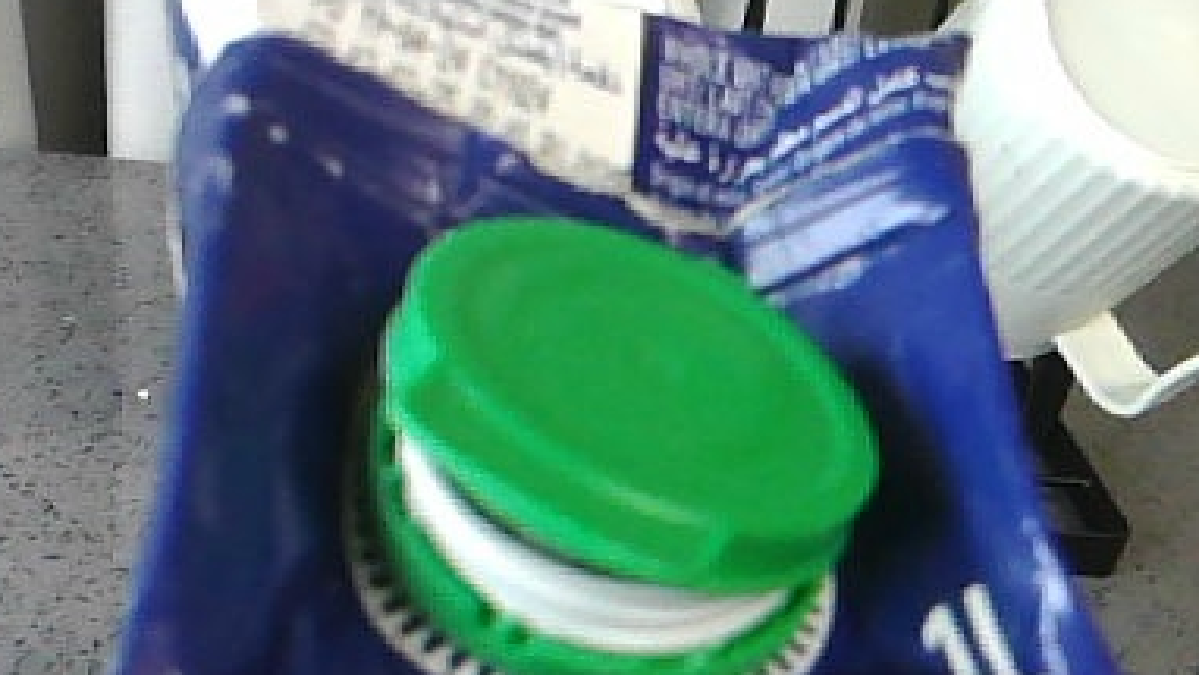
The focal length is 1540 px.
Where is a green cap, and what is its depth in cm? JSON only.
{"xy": [607, 390], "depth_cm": 8.5}
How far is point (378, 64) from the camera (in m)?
0.109
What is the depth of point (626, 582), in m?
0.082
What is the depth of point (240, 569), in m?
0.082
